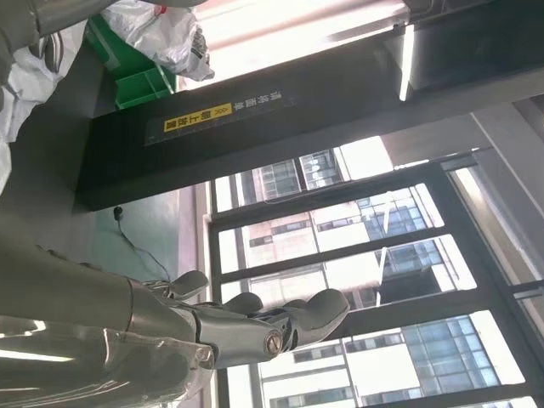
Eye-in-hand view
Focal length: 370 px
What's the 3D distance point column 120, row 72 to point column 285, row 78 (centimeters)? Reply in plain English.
Estimated: 32.6 centimetres.
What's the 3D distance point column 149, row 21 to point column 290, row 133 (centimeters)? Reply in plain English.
Estimated: 28.9 centimetres.
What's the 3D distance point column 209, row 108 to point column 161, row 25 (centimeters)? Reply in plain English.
Estimated: 17.5 centimetres.
